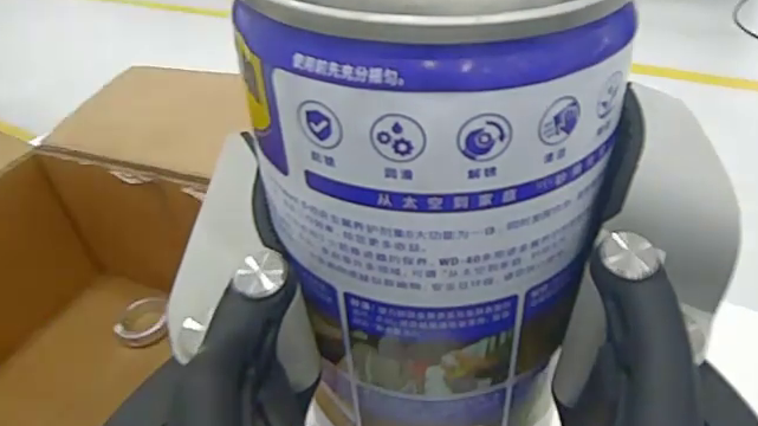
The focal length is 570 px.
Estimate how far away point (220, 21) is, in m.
3.073
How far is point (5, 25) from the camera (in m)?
3.209
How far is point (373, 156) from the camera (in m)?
0.075
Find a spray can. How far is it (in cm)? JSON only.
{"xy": [438, 26], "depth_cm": 6.7}
